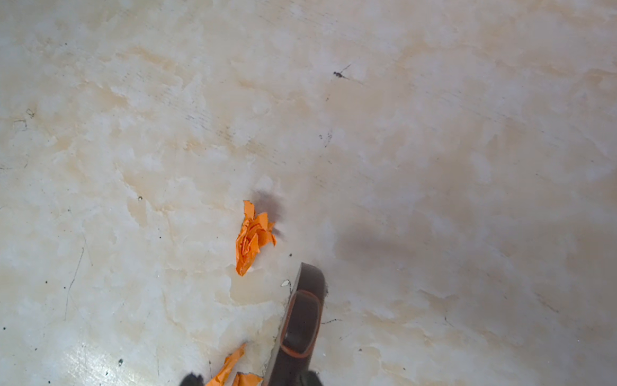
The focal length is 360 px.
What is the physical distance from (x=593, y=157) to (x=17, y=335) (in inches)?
19.34

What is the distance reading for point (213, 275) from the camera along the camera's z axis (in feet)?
0.938

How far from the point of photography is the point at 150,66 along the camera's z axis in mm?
323

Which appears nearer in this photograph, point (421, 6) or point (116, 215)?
point (116, 215)

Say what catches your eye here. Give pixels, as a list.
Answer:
- brush (300,321)

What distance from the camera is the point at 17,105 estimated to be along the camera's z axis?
0.305 meters

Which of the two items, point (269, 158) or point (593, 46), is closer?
point (269, 158)

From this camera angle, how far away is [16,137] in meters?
0.299

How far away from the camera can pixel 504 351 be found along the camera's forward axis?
0.291m

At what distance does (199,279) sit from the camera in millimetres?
284

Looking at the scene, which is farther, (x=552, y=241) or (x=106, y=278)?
(x=552, y=241)

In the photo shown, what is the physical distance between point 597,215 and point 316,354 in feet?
0.789

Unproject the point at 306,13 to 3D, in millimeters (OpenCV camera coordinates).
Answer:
(-5, -162, 346)

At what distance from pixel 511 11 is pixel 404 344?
11.50 inches

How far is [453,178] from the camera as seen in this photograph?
12.53 inches

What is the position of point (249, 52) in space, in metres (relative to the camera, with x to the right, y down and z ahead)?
(-0.058, -0.125, 0.333)

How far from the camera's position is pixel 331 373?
27.7 cm

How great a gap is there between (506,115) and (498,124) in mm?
10
